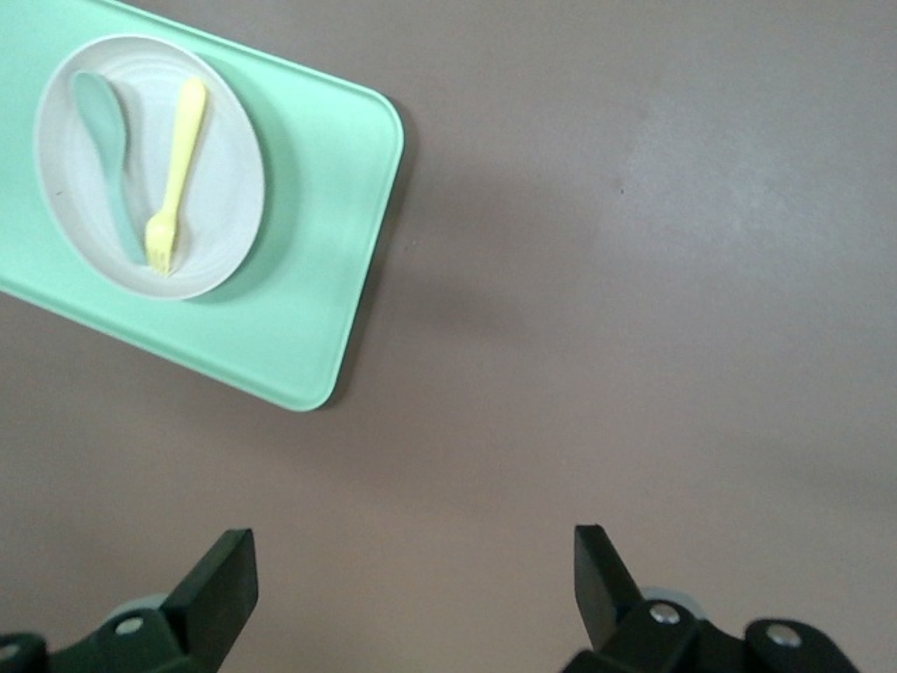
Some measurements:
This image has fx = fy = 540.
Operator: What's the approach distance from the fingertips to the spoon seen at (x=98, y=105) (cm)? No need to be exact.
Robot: 28 cm ahead.
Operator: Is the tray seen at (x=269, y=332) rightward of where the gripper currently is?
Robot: no
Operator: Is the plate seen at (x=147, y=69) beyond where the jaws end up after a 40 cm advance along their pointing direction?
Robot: no
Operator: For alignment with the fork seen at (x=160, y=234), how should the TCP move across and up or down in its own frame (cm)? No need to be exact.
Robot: The alignment correction needed for the fork seen at (x=160, y=234) in the gripper's own frame is 22 cm to the left and 11 cm up.
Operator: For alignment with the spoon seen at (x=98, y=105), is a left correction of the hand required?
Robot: yes
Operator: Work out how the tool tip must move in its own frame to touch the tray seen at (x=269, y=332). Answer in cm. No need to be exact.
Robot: The hand-frame displacement from the fingertips to the tray seen at (x=269, y=332) is 14 cm to the left, 3 cm up and 30 cm forward.
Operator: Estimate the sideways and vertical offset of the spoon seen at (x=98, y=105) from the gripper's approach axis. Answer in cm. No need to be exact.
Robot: The sideways and vertical offset from the gripper's axis to the spoon seen at (x=98, y=105) is 26 cm to the left and 21 cm up.
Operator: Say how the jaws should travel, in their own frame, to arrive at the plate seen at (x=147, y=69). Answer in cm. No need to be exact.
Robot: Move 22 cm to the left, 24 cm up and 28 cm forward.
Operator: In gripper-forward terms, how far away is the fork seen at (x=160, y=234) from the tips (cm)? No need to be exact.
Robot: Around 29 cm forward.
